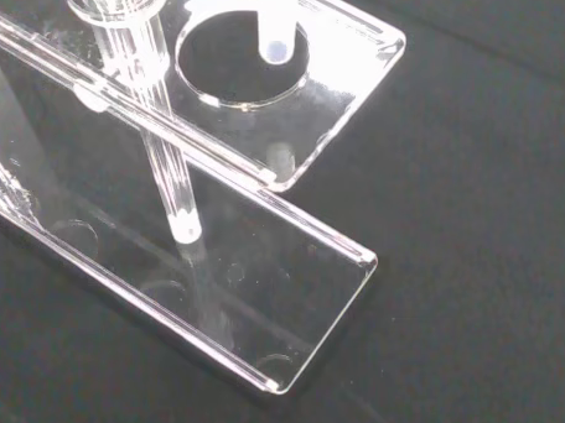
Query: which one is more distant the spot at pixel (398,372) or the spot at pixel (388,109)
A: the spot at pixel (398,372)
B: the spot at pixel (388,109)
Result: B: the spot at pixel (388,109)
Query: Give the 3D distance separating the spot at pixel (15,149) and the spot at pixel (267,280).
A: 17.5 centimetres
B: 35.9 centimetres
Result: A: 17.5 centimetres
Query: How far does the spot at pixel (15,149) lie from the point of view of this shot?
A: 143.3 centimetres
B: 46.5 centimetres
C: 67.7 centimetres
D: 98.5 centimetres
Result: B: 46.5 centimetres
